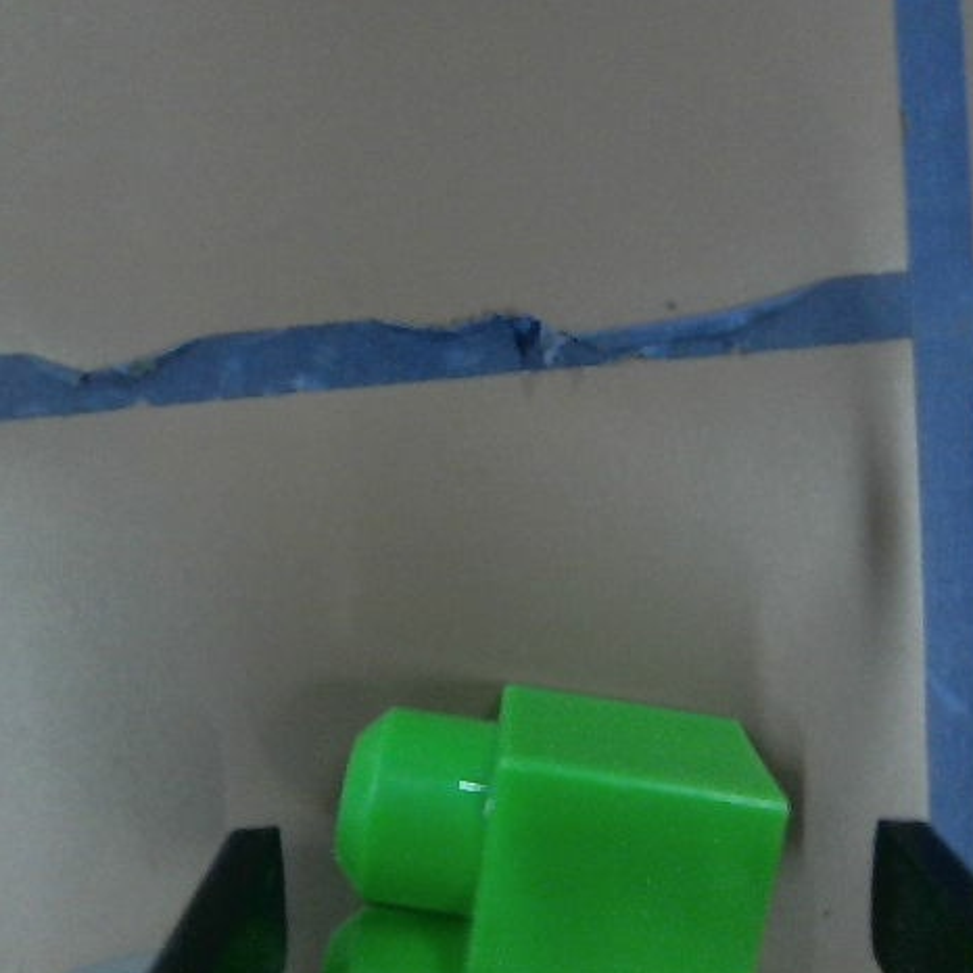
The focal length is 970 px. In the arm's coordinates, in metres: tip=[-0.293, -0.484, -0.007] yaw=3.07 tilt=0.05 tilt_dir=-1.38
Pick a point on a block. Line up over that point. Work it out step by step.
Block: pixel (560, 852)
Going straight down, the gripper lands at: (572, 846)
Offset right in the image ≈ -0.003 m
Offset up in the image ≈ 0.015 m
Image right, in the arm's axes = (cos(yaw), sin(yaw)) = (cos(3.07), sin(3.07)) = (-0.997, 0.072)
Image up, in the arm's axes = (-sin(yaw), cos(yaw)) = (-0.072, -0.997)
Move = offset right × image right + offset up × image up = -0.003 × (-0.997, 0.072) + 0.015 × (-0.072, -0.997) = (0.002, -0.015) m
Goal = tip + move = (-0.293, -0.484) + (0.002, -0.015) = (-0.291, -0.499) m
Length of the move = √(0.002² + (-0.015)²) = 0.015 m
Lined up before moving (within 0.02 m)? 0.015 < 0.02, so yes
